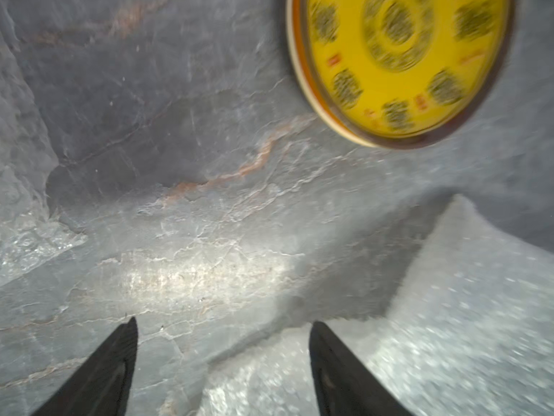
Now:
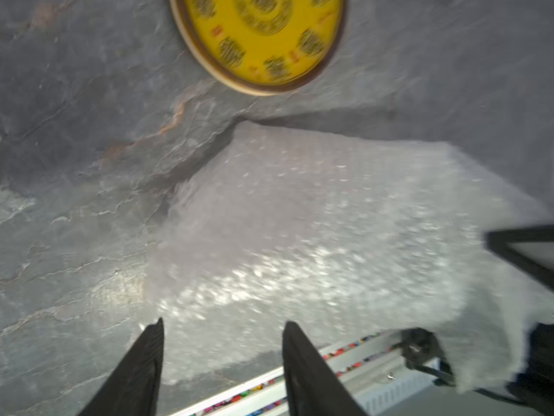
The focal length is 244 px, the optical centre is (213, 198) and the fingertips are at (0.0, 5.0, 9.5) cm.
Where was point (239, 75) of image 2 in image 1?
[351, 119]
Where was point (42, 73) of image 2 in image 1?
[115, 87]
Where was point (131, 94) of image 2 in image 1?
[213, 124]
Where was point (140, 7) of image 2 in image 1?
[243, 19]
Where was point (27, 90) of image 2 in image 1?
[96, 106]
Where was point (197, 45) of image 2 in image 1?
[307, 74]
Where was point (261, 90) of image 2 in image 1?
[373, 139]
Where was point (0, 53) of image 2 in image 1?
[72, 59]
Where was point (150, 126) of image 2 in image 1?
[229, 164]
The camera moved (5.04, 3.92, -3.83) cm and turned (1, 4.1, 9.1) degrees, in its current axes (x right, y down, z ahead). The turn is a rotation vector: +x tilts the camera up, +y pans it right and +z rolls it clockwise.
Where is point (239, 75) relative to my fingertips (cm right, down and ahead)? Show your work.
In image 1: (351, 119)
Lens distortion: small
Without the rotation = (351, 119) rotated by (-1, -4.1, -9.1) degrees = (315, 108)
Parallax in x = 315 - 239 = 76 px
Pixels from centre = 315 - 213 = 102 px
Depth = (focal length * move right - pixels from centre * move ahead) / parallax = (244 * 5.04 - 102 * (-3.83)) / 76 = (1229.76 - (-390.66)) / 76 = 1620.42 / 76 = 21.3 cm
Right of the camera ~ 2.3 cm
Down from the camera ~ -10.1 cm
From the fingertips = (right, down, depth) - fingertips = (2.3, -10.1, 21.3) - (0.0, 5.0, 9.5) = (2.3, -15.1, 11.8) cm
Would the fingertips close on that exact spot? no
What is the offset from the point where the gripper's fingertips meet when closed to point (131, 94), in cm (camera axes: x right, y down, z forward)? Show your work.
In image 1: (213, 124)
Lens distortion: small
Without the rotation = (213, 124) rotated by (-1, -4.1, -9.1) degrees = (184, 131)
Parallax in x = 184 - 131 = 53 px
Pixels from centre = 184 - 213 = -29 px
Depth = (focal length * move right - pixels from centre * move ahead) / parallax = (244 * 5.04 - (-29) * (-3.83)) / 53 = (1229.76 - 111.07) / 53 = 1118.69 / 53 = 21.1 cm
Right of the camera ~ -7.2 cm
Down from the camera ~ -8.4 cm
From the fingertips = (right, down, depth) - fingertips = (-7.2, -8.4, 21.1) - (0.0, 5.0, 9.5) = (-7.2, -13.4, 11.6) cm
Would the fingertips close on that exact spot? no
